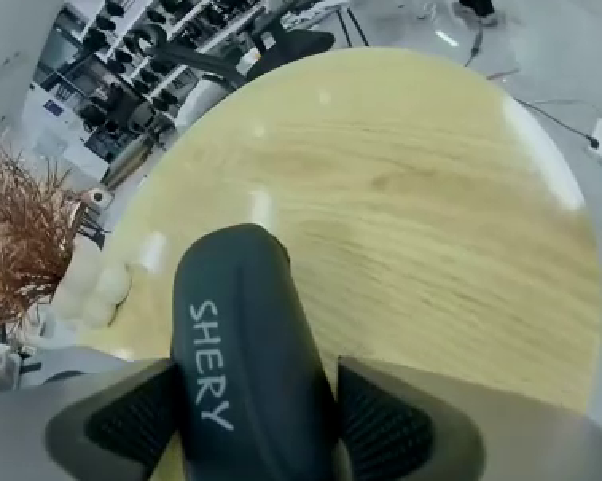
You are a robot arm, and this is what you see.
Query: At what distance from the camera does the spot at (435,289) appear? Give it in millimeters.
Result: 115 millimeters.
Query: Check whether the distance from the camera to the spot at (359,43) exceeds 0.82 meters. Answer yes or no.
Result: Yes.
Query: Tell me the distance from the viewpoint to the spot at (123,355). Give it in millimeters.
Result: 199 millimeters.
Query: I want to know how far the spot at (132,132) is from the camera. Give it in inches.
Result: 110.9 inches.
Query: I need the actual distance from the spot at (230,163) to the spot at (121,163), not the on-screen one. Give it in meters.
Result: 4.984 meters.
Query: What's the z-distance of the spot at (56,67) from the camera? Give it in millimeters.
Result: 3002 millimeters.
